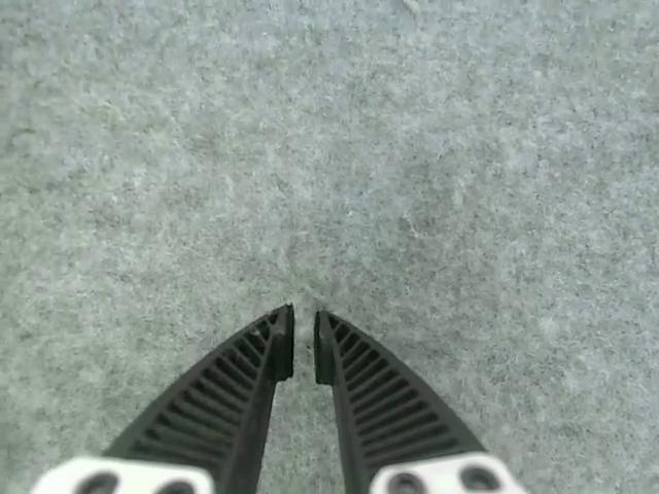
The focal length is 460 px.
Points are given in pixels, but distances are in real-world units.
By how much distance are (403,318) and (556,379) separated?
0.071 meters

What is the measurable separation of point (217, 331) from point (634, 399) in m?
0.182

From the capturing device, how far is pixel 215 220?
198mm

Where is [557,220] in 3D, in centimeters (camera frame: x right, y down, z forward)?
(10.5, -1.3, 22.5)

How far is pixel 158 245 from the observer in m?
0.191

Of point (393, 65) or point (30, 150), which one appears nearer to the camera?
point (30, 150)

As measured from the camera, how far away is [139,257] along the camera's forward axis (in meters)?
0.188

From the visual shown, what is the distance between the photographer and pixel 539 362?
0.202m

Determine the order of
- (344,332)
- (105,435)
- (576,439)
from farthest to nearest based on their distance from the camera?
(576,439) > (105,435) > (344,332)

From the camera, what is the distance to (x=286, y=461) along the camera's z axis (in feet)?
0.574

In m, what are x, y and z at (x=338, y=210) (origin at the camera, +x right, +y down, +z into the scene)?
(-0.001, -0.017, 0.209)

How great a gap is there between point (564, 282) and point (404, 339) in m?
0.083

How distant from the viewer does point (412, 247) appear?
8.23 inches

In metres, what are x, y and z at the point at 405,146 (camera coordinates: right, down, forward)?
(0.032, -0.049, 0.224)

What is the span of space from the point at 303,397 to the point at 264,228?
0.072 meters

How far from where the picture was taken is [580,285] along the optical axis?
0.711ft

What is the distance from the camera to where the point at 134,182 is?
197mm

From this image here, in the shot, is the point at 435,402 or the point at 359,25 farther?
the point at 359,25

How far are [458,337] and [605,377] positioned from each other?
68mm

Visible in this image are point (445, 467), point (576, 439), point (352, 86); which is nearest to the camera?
point (445, 467)

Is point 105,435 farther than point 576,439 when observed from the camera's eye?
No

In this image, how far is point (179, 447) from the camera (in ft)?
0.266

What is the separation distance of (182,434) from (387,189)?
0.504 ft
